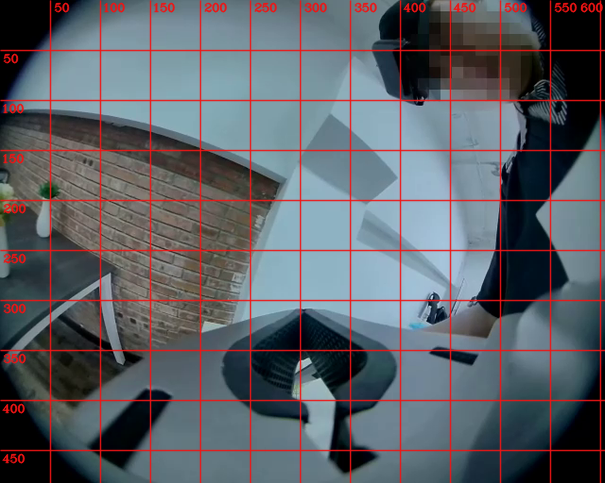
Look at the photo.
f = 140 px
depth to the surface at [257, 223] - 67.6 centimeters
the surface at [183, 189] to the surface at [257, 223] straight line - 38.0 centimeters
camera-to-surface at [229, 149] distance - 43.9 centimeters
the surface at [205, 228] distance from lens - 58.1 centimeters
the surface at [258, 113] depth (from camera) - 44.7 centimeters
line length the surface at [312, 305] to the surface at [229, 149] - 74.8 centimeters
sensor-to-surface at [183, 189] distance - 50.4 centimeters
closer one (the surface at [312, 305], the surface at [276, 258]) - The surface at [276, 258]
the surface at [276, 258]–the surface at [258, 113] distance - 59.5 centimeters
